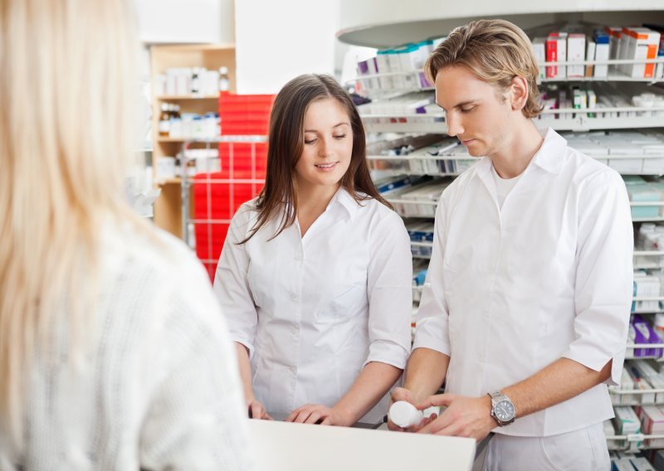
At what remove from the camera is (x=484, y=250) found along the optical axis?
1.73m

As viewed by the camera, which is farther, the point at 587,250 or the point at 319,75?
the point at 319,75

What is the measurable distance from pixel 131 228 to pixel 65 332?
0.39 feet

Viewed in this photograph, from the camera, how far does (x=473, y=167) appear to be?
6.00ft

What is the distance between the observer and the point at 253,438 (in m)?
1.28

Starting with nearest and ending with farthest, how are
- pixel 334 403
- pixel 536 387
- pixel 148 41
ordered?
pixel 536 387
pixel 334 403
pixel 148 41

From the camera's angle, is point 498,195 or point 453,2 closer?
point 498,195

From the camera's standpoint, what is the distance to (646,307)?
206 cm

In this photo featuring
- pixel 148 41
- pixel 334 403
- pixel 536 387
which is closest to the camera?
pixel 536 387

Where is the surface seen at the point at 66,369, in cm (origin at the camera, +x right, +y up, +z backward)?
(-25, -13, -67)

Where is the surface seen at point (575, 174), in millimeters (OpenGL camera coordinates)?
(565, 141, -1632)

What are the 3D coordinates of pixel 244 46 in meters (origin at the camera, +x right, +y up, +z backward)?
(-0.85, 1.84, -6.87)

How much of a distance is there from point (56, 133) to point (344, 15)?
1.89m

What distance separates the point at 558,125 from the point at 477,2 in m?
0.43

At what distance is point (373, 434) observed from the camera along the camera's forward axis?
127 cm

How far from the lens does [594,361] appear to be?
1539 millimetres

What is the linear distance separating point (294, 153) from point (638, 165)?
1.02m

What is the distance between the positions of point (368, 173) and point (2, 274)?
1438 mm

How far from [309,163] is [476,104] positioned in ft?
1.51

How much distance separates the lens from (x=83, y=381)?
68cm

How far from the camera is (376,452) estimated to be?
1.21 metres

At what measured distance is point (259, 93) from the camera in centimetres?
678
